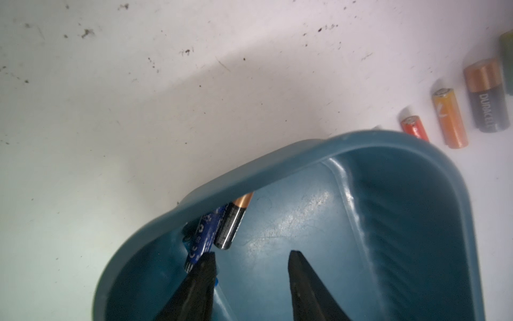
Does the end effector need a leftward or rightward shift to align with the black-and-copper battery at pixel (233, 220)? left
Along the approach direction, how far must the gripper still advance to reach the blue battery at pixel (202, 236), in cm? about 2.3 centimeters
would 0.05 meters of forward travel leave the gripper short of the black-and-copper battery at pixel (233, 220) no
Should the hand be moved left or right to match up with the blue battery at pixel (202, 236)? left
